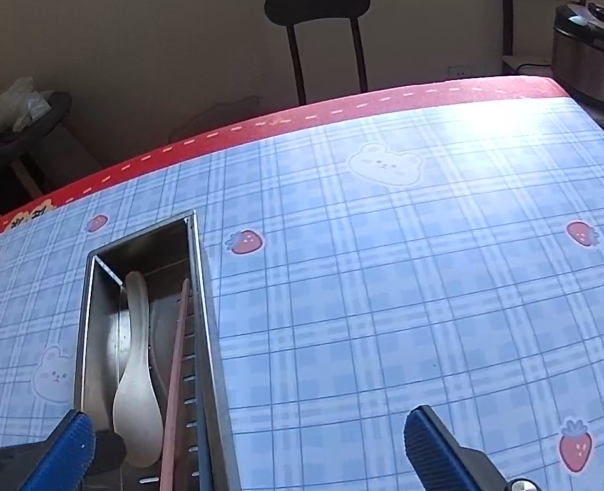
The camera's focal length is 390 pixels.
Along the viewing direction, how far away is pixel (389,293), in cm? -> roughly 24.7 centimeters
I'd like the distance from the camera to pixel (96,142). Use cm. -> roughly 110.8 centimeters
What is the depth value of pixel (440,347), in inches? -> roughly 8.5 inches
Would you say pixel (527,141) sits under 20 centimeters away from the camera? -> no
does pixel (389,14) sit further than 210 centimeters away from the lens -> no
